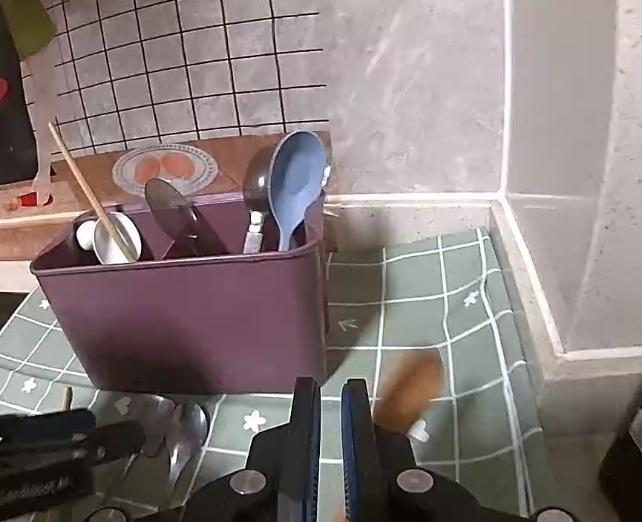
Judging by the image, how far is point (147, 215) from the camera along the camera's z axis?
308 millimetres

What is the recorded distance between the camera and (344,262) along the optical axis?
1.325ft

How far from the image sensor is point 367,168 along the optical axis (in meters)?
0.387

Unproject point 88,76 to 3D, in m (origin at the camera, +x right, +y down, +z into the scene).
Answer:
(-0.223, -0.177, 0.372)

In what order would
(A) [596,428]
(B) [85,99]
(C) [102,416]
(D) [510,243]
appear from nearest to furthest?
(A) [596,428] < (C) [102,416] < (D) [510,243] < (B) [85,99]

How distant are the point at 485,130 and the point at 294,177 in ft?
0.573

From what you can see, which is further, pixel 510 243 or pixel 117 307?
pixel 510 243

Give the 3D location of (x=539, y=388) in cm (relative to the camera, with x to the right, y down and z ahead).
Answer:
(11.6, 6.7, 21.6)

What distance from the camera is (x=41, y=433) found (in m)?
0.207

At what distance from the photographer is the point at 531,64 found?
26.2 cm

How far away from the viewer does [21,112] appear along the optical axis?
400mm

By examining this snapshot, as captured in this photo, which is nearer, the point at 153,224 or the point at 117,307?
the point at 117,307

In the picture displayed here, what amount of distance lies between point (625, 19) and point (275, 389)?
0.906ft

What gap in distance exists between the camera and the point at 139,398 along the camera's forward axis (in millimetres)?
289

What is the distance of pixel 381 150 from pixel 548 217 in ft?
0.545

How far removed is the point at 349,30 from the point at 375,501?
13.22 inches

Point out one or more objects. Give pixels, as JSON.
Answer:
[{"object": "wooden spoon", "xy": [408, 386]}]

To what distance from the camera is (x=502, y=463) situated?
21.0 cm
